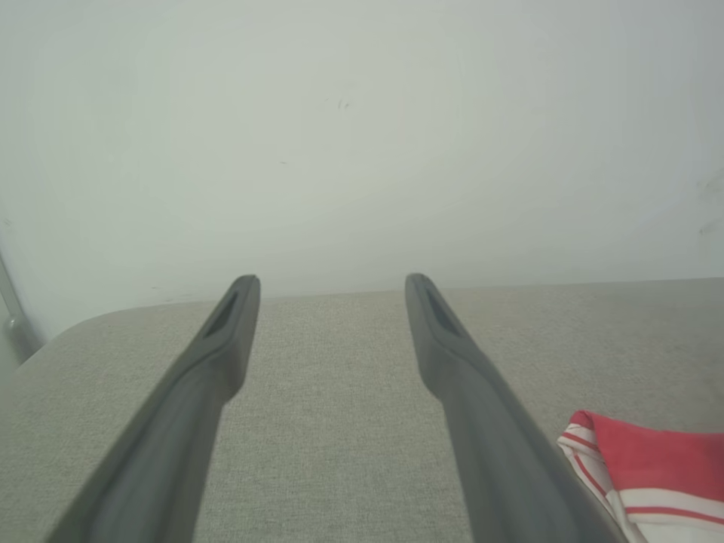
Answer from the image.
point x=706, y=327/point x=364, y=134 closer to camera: point x=706, y=327
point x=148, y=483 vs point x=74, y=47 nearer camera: point x=148, y=483
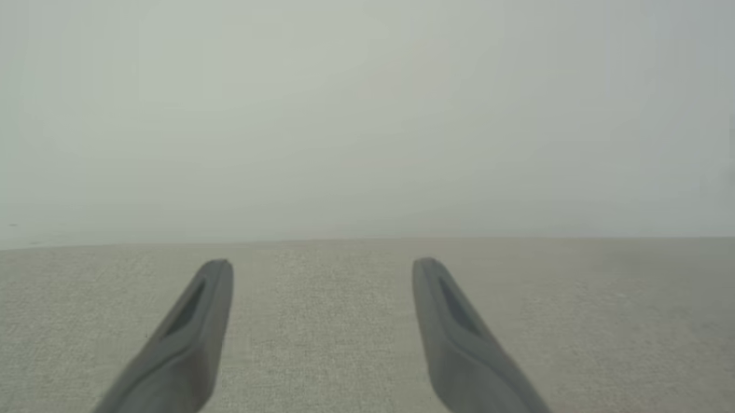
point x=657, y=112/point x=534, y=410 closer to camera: point x=534, y=410
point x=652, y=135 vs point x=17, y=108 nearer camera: point x=17, y=108
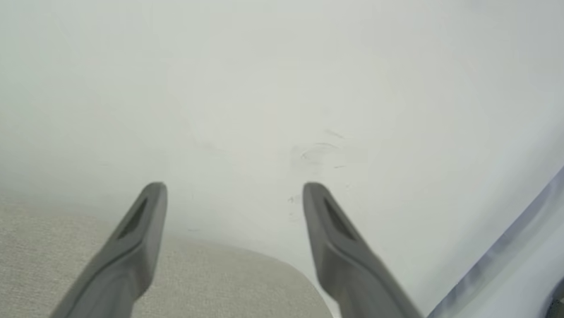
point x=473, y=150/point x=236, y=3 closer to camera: point x=236, y=3
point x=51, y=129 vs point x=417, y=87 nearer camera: point x=51, y=129
